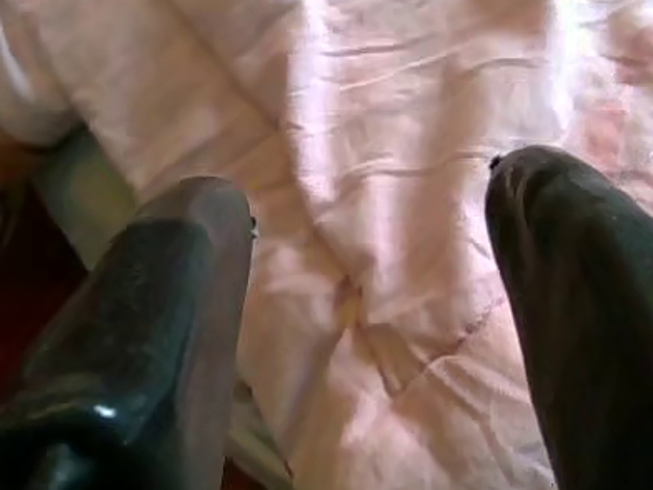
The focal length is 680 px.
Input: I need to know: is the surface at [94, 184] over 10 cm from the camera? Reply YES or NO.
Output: YES.
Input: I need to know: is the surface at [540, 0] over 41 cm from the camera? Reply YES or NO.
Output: NO.
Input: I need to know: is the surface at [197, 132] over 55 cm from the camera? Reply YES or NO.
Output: NO.
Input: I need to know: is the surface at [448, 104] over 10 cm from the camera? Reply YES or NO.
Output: YES.
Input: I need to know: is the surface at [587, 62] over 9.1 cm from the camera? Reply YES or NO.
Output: YES.
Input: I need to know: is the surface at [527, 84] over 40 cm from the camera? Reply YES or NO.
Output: NO.
